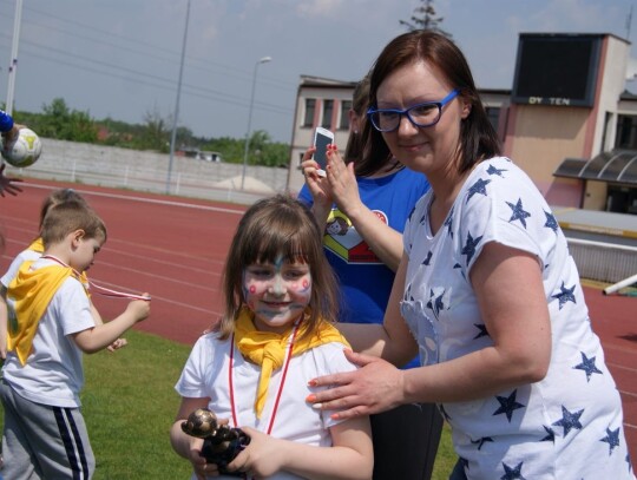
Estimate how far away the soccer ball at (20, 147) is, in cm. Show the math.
Edge pixels: (0, 147), (42, 147)
True span ≈ 22.1 cm
Span in the image = 42 − 0 = 42 px
Focal length ≈ 840 px
Distance = focal length × true span / span in the image = 840 × 22.1 / 42 = 442.0 cm
